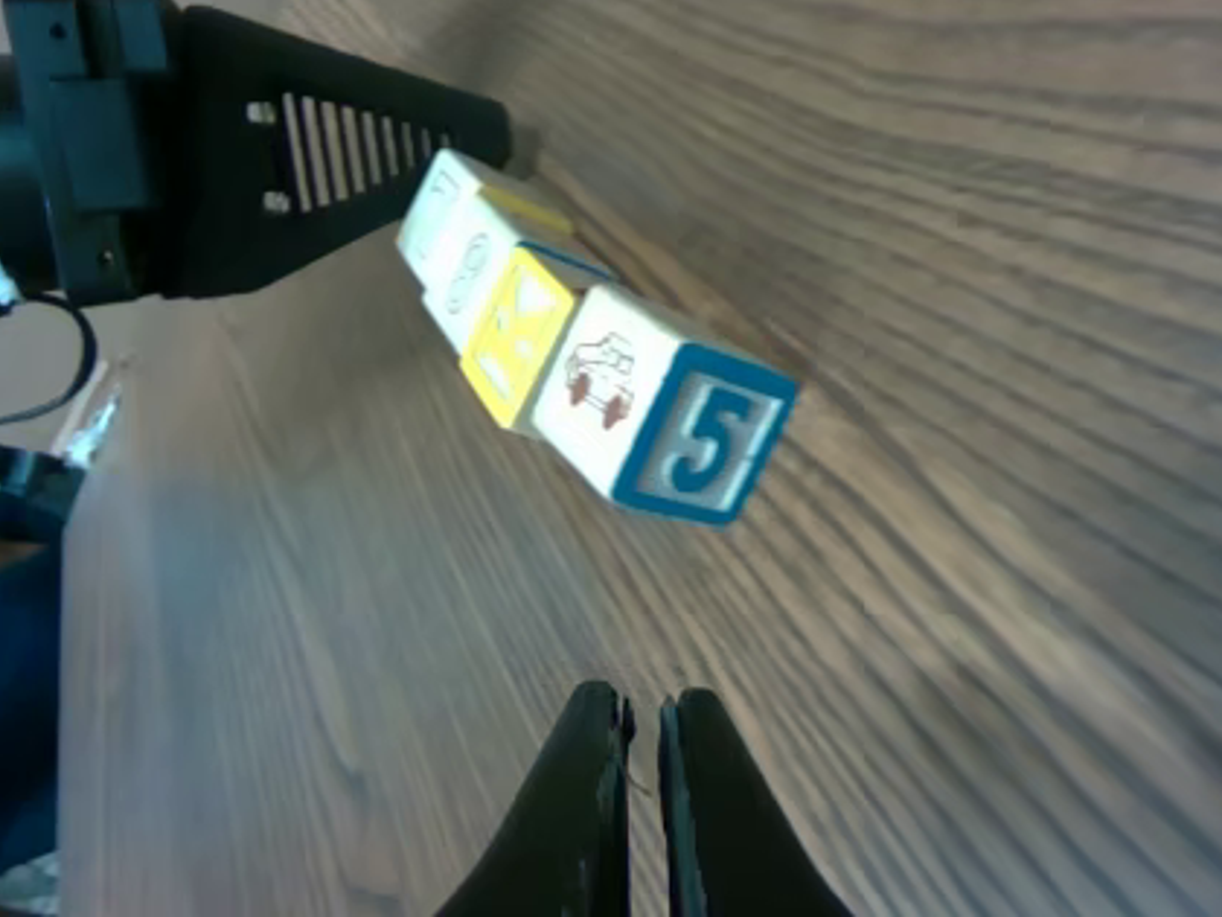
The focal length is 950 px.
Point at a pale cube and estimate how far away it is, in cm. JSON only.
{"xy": [661, 406], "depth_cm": 15.3}
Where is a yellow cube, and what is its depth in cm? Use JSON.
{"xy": [545, 278], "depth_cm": 18.4}
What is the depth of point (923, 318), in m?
0.153
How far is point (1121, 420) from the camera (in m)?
0.125
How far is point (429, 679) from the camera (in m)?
0.240
